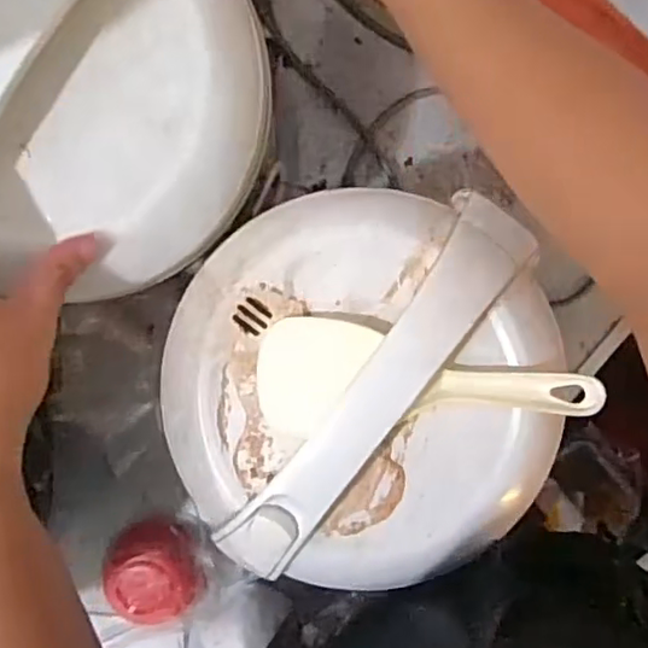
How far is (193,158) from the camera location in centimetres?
42.9

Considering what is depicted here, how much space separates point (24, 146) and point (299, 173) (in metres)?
0.266

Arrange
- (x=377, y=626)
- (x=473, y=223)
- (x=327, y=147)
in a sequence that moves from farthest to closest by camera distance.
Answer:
(x=327, y=147) → (x=377, y=626) → (x=473, y=223)

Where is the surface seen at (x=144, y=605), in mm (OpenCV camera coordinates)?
(-153, 247, 630)

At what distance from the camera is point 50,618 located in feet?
1.294

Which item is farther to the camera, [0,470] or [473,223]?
[473,223]

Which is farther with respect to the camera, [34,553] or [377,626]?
[377,626]

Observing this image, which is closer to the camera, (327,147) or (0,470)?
(0,470)

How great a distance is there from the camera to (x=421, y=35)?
0.382 metres

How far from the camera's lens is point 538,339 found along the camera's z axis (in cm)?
42.9

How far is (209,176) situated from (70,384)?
28.2cm

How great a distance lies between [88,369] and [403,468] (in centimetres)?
32.5

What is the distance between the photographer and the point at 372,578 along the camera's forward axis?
435mm

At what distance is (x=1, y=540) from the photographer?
0.376 m

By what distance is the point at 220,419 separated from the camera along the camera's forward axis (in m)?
0.434

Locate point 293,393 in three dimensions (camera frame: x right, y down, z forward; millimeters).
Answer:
(-16, 43, 432)

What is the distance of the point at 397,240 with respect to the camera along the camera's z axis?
0.425 m

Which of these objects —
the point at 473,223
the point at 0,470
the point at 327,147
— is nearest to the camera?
the point at 0,470

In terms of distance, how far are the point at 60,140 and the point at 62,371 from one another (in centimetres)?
26.0

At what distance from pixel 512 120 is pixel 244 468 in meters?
0.249

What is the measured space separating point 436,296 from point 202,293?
13.9 centimetres

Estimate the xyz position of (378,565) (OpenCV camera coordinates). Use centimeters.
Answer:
(3.5, 15.2, 43.5)

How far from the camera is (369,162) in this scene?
64.4 cm
